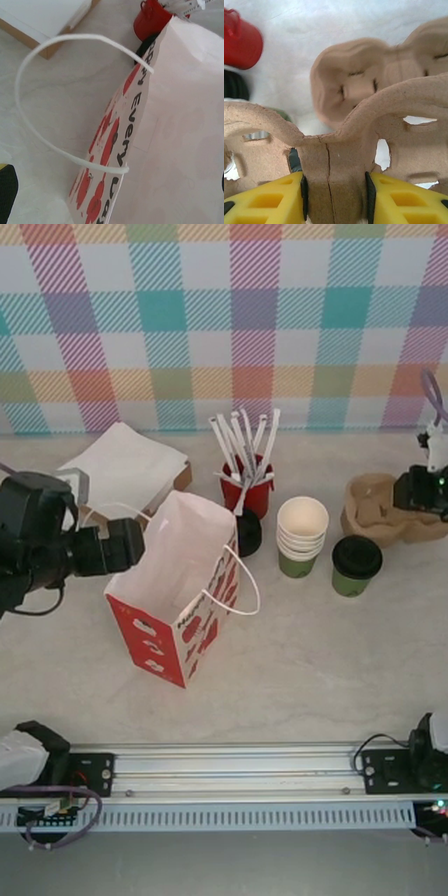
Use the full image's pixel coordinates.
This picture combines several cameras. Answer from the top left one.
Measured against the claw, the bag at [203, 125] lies right.
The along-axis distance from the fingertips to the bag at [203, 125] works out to 17.3 cm.
